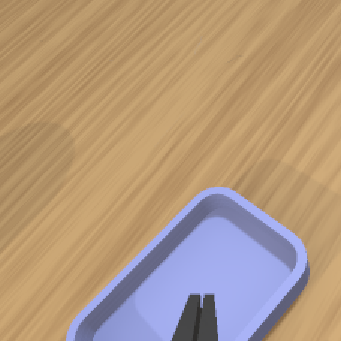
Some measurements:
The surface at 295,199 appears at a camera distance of 191 mm.
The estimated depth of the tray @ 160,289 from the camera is 189 mm.
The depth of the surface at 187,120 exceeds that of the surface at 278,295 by 104 mm.
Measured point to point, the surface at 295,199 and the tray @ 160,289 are 83 mm apart.
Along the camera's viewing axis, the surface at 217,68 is 273 mm out.
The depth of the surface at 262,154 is 216 mm.
